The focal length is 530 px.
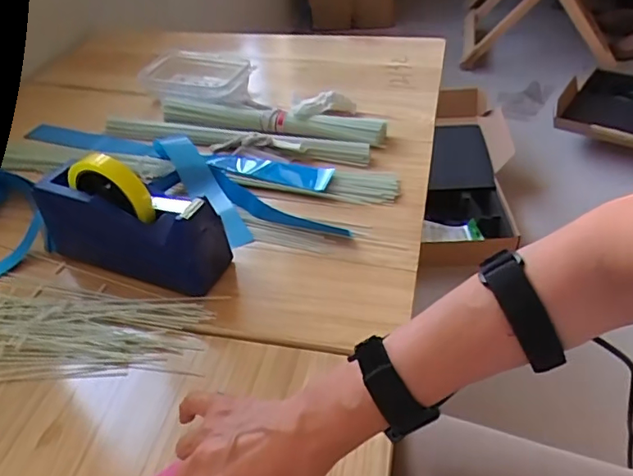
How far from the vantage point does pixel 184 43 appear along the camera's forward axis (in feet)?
3.925

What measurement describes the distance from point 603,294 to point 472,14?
206.9cm

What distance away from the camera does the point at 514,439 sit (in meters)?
0.444

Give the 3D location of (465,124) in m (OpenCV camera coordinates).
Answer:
(0.428, -0.327, 1.520)

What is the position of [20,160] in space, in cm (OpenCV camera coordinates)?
(-44.1, -11.6, 78.8)

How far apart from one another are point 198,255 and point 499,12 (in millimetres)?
1764

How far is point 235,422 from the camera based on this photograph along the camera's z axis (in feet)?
1.224

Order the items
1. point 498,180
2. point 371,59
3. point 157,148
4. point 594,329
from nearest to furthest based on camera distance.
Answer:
point 594,329 < point 157,148 < point 371,59 < point 498,180

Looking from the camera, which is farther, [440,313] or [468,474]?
[468,474]

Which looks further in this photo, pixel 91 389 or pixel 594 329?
pixel 91 389

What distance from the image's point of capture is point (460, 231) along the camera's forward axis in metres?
1.366

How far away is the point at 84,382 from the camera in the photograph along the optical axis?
49.2 centimetres

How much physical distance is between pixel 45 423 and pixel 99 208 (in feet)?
0.687

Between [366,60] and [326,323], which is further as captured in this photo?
[366,60]

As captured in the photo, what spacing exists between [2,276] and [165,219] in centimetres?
22.5

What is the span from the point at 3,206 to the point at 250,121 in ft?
1.178

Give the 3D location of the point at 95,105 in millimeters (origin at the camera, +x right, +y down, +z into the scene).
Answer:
(-382, -229, 914)

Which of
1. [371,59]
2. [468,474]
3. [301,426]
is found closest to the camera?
[301,426]

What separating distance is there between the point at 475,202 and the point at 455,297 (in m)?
1.098

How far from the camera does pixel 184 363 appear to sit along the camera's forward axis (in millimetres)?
505

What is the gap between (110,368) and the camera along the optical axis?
50.3 cm

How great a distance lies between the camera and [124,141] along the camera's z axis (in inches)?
31.58

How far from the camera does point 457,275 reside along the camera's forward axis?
1239 millimetres
